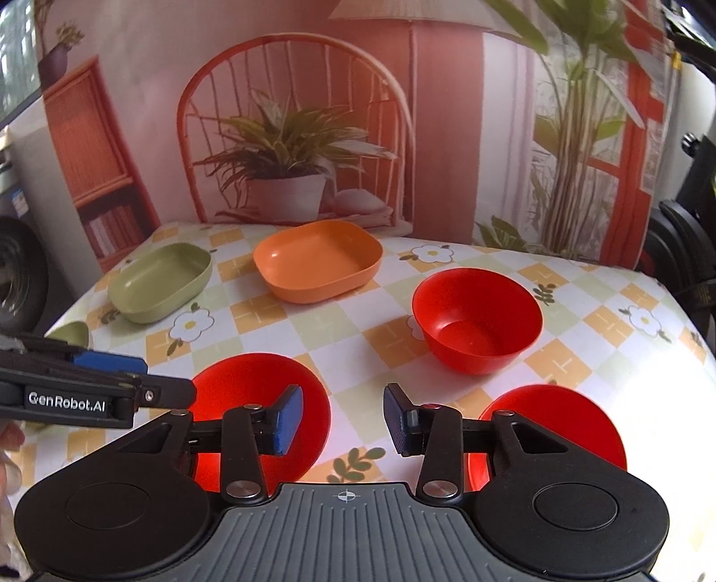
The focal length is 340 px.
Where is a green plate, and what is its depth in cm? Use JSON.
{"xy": [161, 282], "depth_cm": 43.1}
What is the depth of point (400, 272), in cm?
41.2
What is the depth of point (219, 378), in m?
0.23
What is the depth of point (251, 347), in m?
0.33
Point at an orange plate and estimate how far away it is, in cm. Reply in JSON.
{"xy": [318, 260], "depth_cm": 44.0}
